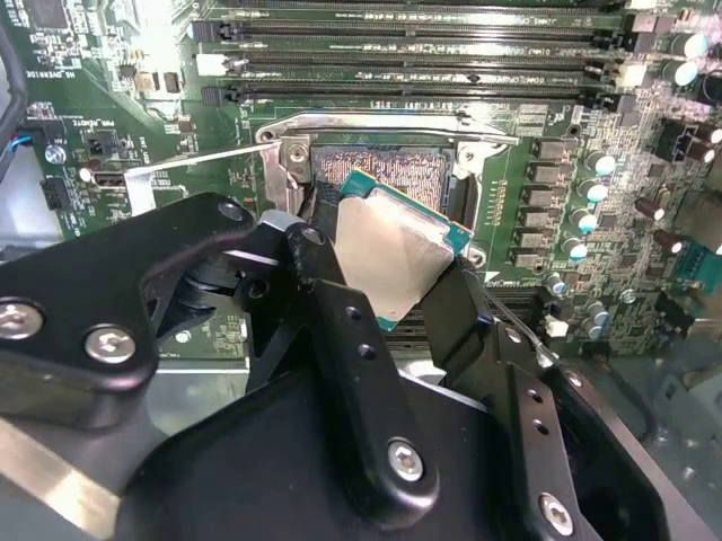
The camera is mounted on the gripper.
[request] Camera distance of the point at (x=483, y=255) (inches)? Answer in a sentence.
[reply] It's roughly 8.3 inches from the lens.
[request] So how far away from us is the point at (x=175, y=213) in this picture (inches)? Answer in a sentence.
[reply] It's about 3.6 inches away.
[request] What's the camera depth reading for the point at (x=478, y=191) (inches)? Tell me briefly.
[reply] 7.4 inches, roughly.
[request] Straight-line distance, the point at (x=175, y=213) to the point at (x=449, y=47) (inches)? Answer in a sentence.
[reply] It's about 4.9 inches.
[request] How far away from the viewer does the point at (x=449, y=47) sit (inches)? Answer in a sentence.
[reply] I'd say 6.5 inches.
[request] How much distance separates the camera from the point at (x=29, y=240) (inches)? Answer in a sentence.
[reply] It's roughly 8.6 inches from the lens.
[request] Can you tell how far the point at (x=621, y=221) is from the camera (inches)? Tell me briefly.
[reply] Roughly 8.1 inches.
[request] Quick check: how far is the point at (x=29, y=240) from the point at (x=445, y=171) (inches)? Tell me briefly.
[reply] Looks like 8.0 inches.
